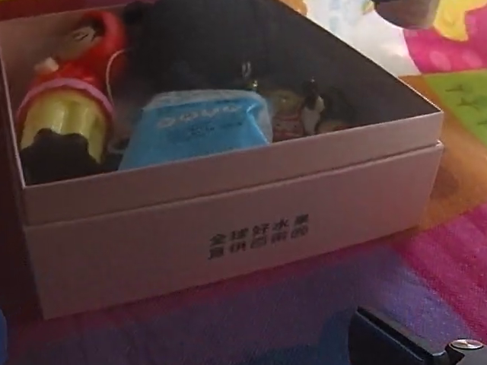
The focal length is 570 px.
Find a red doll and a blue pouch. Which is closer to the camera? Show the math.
Red doll: pixel (71, 87), depth ~ 29.9 cm
Blue pouch: pixel (196, 128), depth ~ 25.7 cm
Comparison: 25.7 < 29.9
Closer to the camera: blue pouch
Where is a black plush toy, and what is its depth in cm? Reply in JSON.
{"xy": [211, 37], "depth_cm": 32.7}
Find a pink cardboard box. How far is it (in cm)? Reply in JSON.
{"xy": [234, 235], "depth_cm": 24.1}
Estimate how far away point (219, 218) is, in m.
0.233
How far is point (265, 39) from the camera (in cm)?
34.4
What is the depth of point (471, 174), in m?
0.326
